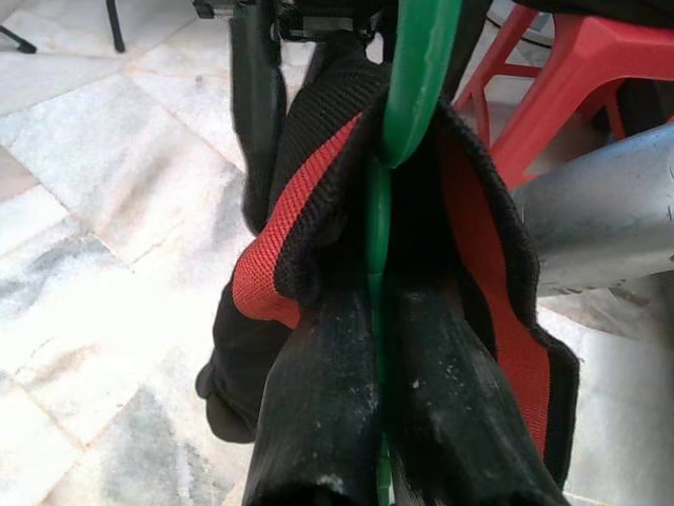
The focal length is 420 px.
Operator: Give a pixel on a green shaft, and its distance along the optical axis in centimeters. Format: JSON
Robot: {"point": [416, 73], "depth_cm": 5.7}
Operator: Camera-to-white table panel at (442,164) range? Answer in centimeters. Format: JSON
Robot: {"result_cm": null}
